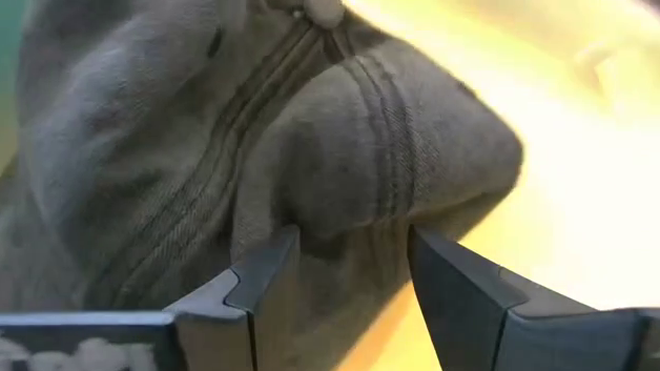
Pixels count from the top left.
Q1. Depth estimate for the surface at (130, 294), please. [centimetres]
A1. Maybe 10.0 cm.

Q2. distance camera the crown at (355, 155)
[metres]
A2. It's roughly 0.101 m from the lens.

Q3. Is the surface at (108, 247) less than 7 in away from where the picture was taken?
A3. yes

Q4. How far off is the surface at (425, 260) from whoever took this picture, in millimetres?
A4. I'd estimate 91 mm.

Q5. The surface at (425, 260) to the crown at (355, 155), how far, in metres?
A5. The distance is about 0.035 m.

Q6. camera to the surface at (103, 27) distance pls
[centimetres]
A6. 10.2 cm, roughly.

